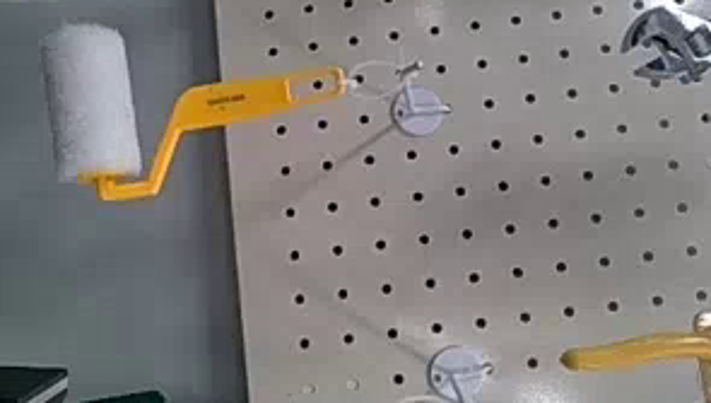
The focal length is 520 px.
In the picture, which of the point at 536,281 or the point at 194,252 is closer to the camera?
the point at 536,281

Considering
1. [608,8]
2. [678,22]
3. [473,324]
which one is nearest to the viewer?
[678,22]

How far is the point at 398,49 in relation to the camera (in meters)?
0.368

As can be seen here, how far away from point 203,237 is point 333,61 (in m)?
0.160

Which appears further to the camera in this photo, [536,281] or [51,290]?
[51,290]

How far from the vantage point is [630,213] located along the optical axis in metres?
0.357

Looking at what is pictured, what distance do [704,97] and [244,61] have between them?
1.044 ft

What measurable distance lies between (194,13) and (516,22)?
24.5 centimetres

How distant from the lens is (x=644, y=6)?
0.375 meters

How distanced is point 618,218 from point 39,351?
419 mm

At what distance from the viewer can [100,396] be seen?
366mm

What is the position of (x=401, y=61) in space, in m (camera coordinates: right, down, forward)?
(0.032, -0.099, 0.367)

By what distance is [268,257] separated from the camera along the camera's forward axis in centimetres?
34.9

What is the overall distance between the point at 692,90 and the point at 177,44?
1.228 ft

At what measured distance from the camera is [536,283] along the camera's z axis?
351mm

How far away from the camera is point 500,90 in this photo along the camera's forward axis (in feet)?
1.198

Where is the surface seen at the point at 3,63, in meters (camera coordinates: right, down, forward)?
(-0.285, -0.111, 0.398)

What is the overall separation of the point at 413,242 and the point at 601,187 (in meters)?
0.131

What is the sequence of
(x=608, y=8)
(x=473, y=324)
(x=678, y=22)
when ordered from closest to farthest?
(x=678, y=22) < (x=473, y=324) < (x=608, y=8)

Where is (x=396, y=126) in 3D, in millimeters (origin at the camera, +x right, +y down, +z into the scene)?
(27, -52, 360)

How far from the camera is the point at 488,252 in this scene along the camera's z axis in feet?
1.156

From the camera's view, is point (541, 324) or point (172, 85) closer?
point (541, 324)

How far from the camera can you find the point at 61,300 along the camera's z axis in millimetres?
376
